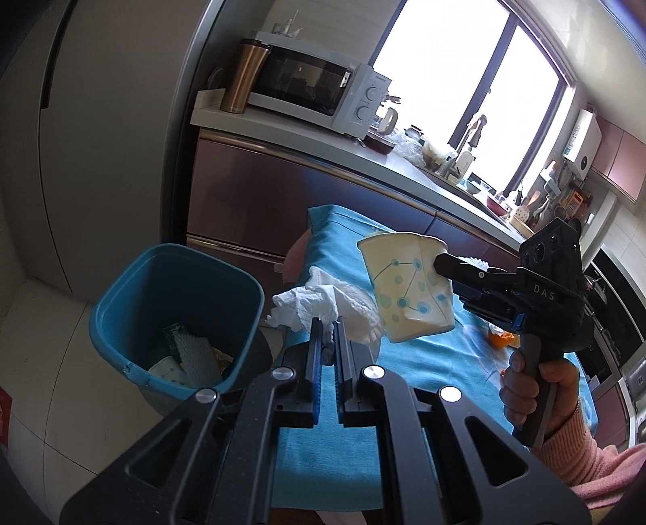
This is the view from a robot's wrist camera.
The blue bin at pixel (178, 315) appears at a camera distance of 36.8 cm.
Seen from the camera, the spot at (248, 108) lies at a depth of 62.0 cm.
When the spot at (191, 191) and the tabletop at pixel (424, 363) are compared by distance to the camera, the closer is the tabletop at pixel (424, 363).
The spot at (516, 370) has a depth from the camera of 16.2 cm.
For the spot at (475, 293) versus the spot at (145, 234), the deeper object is the spot at (145, 234).
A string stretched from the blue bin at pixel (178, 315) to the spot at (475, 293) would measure 42.9 cm.
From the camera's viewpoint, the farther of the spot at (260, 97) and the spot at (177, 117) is the spot at (260, 97).
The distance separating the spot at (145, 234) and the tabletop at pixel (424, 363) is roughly 68.8 cm.
